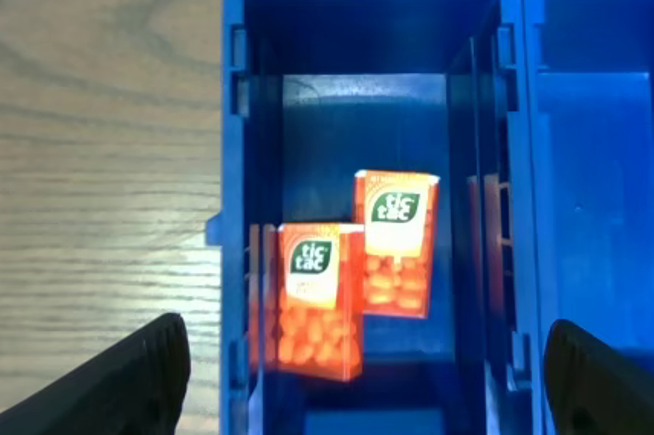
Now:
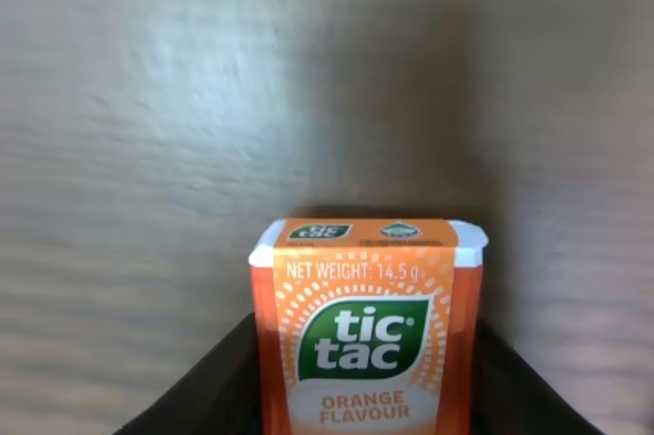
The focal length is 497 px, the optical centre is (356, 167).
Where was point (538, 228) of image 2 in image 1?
out of view
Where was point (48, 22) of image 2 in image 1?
out of view
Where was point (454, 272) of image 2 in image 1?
moved
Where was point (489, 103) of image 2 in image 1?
out of view
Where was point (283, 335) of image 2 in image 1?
moved
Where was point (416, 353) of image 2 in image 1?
moved
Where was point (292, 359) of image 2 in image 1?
moved
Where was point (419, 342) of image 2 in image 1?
moved
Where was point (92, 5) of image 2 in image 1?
out of view
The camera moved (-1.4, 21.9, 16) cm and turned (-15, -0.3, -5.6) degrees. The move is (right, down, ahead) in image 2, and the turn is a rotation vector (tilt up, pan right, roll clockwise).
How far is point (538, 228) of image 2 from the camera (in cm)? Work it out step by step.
In image 1: out of view, so can't triangulate
Depth by eye ≈ 11.3 cm
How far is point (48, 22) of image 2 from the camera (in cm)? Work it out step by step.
In image 1: out of view, so can't triangulate
Depth by eye ≈ 10.6 cm
